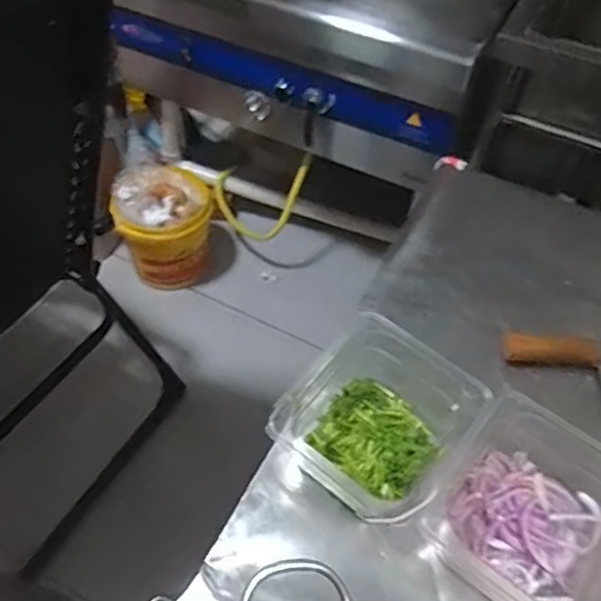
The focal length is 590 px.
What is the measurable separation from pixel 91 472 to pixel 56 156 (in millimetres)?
819

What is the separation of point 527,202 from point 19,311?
3.101ft

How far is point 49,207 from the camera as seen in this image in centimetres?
97.6

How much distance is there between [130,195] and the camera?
1711mm

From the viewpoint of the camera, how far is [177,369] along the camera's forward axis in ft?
5.569

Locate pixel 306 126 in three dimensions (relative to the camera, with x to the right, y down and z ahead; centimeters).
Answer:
(1.5, -43.0, 145.4)

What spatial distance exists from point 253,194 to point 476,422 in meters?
1.577

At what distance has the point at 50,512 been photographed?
135.3cm

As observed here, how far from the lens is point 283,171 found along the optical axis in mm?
1984

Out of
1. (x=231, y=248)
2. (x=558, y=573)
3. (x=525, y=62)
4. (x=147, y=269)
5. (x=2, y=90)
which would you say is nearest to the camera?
(x=558, y=573)

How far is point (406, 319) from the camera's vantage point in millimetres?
733

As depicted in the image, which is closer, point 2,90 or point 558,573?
point 558,573

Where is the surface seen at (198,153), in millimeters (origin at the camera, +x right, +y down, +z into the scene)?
(-349, -502, 2023)

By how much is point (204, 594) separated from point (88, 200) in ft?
2.420

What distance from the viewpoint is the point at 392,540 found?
589mm

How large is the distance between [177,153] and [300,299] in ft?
2.215

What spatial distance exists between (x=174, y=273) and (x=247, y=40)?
2.338 ft

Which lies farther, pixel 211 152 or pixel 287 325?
pixel 211 152

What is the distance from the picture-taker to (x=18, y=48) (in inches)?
27.49

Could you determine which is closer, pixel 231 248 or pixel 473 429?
pixel 473 429

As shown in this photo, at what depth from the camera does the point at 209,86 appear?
1675mm

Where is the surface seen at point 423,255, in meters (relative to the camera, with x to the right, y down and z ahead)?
(0.167, -0.061, 0.800)

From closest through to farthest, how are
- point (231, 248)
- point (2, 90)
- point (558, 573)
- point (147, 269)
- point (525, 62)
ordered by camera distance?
point (558, 573), point (2, 90), point (525, 62), point (147, 269), point (231, 248)
